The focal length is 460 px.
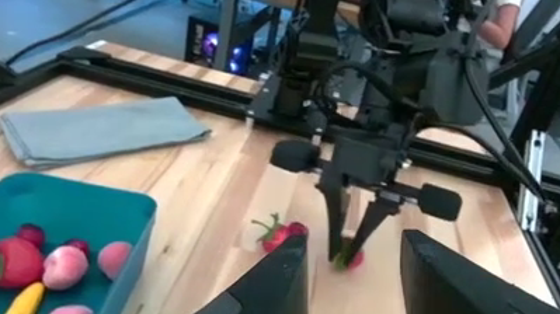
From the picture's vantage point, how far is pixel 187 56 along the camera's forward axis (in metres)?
2.655

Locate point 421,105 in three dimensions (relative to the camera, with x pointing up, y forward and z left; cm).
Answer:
(4.2, 36.4, -11.6)

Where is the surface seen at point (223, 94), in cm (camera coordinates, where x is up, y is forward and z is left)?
(10.3, 76.9, 9.2)

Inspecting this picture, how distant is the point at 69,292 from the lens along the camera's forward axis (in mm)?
378

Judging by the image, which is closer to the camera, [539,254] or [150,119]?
[539,254]

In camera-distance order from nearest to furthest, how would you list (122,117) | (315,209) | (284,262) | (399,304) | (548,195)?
1. (284,262)
2. (399,304)
3. (315,209)
4. (122,117)
5. (548,195)

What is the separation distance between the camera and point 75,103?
668mm

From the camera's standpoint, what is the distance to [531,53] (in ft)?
2.026

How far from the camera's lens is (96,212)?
40.8 centimetres

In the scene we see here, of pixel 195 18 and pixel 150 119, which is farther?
pixel 195 18

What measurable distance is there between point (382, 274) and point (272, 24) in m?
2.782

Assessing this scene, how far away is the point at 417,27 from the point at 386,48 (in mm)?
42

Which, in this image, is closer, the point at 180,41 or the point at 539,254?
the point at 539,254

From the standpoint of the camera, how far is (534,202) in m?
0.623

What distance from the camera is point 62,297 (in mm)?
373

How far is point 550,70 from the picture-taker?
619 mm

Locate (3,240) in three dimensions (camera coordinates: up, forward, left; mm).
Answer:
(-66, 366, 215)

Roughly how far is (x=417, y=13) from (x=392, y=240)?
0.849ft

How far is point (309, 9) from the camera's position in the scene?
0.629 metres

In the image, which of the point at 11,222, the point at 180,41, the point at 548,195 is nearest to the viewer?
the point at 11,222

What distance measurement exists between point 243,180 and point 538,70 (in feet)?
1.475

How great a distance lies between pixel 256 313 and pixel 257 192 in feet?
1.633

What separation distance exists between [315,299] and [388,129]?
0.571 ft
